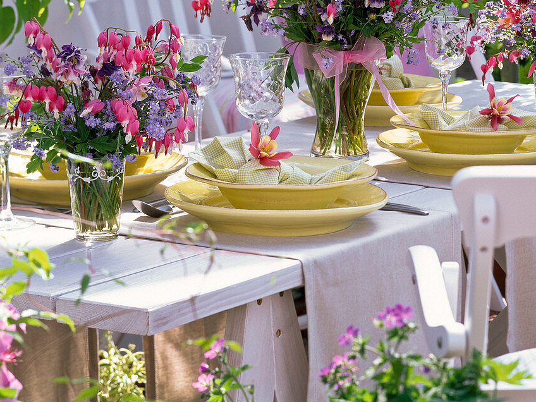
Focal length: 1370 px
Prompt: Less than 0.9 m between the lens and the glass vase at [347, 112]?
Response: No.

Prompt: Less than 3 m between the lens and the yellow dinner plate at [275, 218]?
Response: Yes.

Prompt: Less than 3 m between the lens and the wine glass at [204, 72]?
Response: Yes.

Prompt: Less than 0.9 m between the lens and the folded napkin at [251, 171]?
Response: No.

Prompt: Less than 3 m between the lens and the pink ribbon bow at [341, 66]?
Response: Yes.

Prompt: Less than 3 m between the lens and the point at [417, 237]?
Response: Yes.

